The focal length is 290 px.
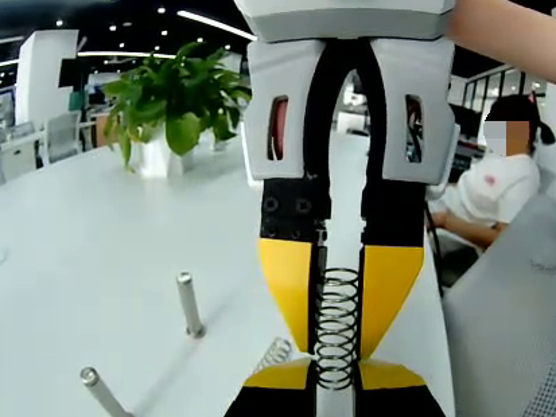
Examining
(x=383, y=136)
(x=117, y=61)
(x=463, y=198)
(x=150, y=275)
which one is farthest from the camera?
(x=117, y=61)

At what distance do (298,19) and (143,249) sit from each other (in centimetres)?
32.9

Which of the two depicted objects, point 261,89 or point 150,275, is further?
point 150,275

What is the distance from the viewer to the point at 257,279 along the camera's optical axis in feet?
0.966

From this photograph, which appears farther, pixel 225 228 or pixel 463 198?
pixel 463 198

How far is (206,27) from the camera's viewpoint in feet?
16.002

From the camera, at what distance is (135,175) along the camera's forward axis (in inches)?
24.84

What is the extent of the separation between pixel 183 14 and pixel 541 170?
564.9 centimetres

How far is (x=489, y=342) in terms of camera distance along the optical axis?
0.558 ft

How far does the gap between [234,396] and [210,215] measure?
30.5 centimetres

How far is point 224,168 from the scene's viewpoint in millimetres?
704

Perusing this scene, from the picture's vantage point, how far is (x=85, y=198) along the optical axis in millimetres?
491

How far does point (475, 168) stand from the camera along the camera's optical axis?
34.62 inches

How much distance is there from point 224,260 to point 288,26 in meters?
0.275

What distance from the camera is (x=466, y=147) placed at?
229.4 cm

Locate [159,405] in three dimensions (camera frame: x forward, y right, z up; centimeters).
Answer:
(14.9, -8.9, -12.9)

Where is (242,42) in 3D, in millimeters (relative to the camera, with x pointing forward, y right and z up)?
(5320, -876, 3536)
